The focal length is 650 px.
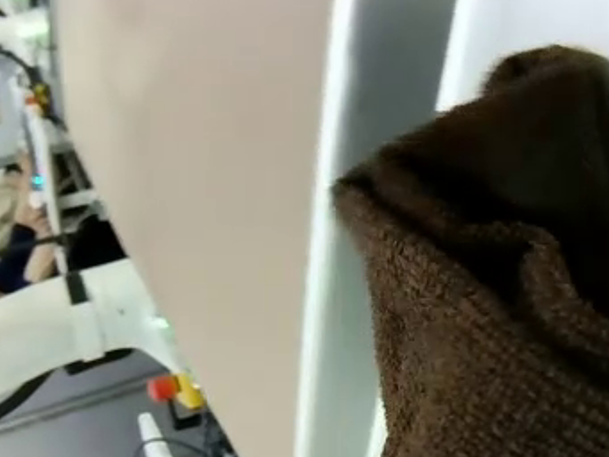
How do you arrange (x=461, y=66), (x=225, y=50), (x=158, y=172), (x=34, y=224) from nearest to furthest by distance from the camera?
1. (x=461, y=66)
2. (x=225, y=50)
3. (x=158, y=172)
4. (x=34, y=224)

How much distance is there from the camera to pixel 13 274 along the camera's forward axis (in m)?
2.713

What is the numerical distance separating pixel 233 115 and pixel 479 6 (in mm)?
175

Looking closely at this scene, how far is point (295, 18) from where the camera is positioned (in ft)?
0.753

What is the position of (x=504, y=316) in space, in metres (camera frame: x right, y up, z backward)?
(0.028, -0.012, -0.088)

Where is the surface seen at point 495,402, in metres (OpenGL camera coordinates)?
(0.025, -0.023, -0.082)

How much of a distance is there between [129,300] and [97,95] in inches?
11.20

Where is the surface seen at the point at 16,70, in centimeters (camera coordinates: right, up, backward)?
(-126.3, 70.8, -263.2)

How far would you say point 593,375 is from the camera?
8.5 centimetres

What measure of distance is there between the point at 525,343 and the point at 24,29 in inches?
84.24

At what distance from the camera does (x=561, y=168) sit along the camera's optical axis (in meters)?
0.107

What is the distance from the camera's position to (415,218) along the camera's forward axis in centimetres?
10.5

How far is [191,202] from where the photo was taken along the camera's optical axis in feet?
1.288

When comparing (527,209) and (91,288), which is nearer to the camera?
(527,209)

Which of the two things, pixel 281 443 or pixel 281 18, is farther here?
pixel 281 443

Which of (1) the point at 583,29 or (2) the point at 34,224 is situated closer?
(1) the point at 583,29

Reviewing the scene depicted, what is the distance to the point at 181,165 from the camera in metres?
0.394

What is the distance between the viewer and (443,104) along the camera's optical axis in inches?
6.41

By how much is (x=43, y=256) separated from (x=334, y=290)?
96.83 inches

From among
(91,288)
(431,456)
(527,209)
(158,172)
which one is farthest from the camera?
(91,288)

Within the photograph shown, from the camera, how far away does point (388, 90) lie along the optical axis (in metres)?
0.163

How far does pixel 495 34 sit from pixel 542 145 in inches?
1.85
